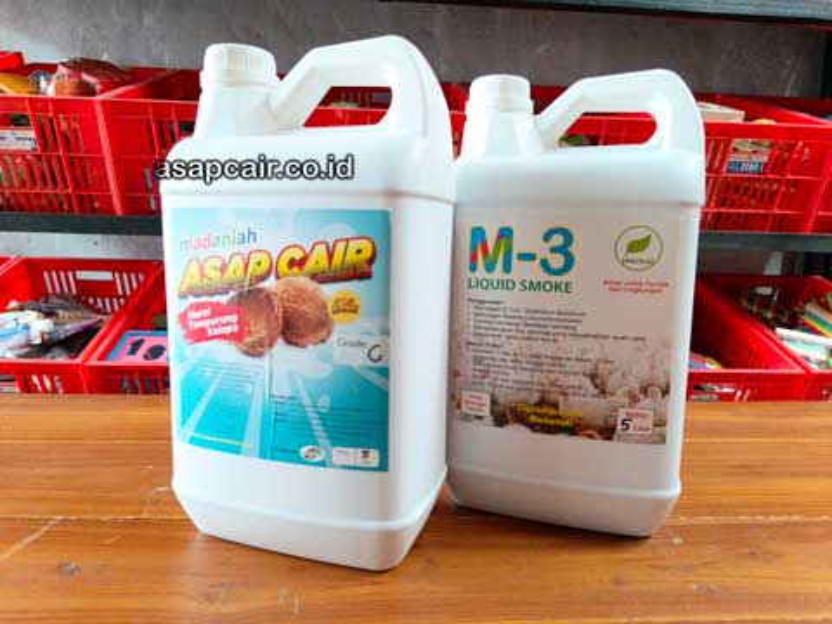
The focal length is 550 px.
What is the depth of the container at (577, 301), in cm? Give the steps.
Edge pixels: (597, 75), (559, 525)
Real size ≈ 35.3 cm
Size in pixels = √((597 − 559)² + (525 − 75)²) = 452 px
Depth = focal length × real size / size in pixels = 550 × 35.3 / 452 = 43.0 cm
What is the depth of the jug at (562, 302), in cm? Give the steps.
Edge pixels: (591, 77), (556, 525)
Real size ≈ 35.2 cm
Size in pixels = √((591 − 556)² + (525 − 77)²) = 449 px
Depth = focal length × real size / size in pixels = 550 × 35.2 / 449 = 43.1 cm
